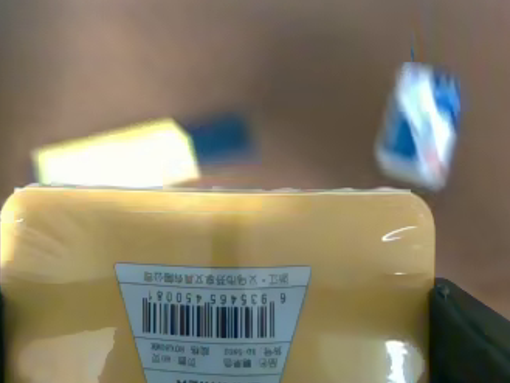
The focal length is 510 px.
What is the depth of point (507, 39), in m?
0.29
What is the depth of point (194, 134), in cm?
27.5
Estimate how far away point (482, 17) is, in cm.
29.4
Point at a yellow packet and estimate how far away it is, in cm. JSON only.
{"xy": [210, 306], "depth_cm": 8.4}
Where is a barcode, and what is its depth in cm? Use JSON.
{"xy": [179, 320], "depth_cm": 8.4}
